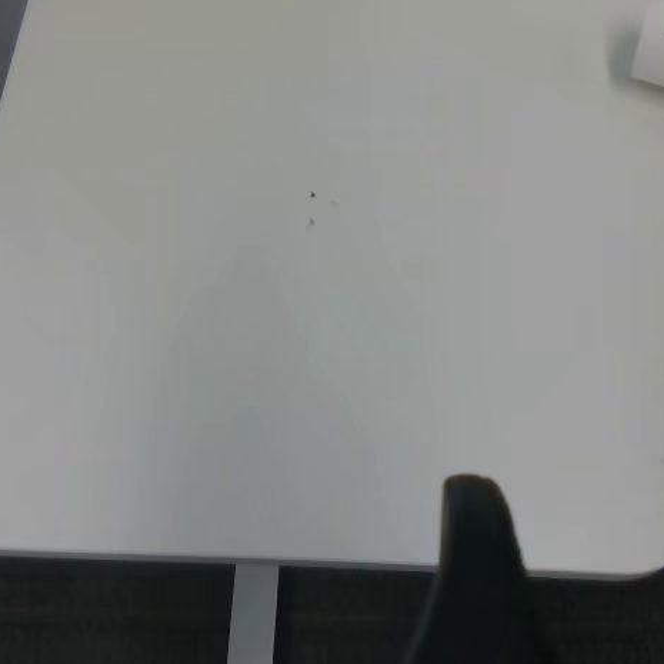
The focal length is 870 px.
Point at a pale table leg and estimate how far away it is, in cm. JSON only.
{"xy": [247, 650], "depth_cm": 116.0}
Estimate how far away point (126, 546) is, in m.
0.468
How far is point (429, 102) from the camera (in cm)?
60.1
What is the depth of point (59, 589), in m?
1.226
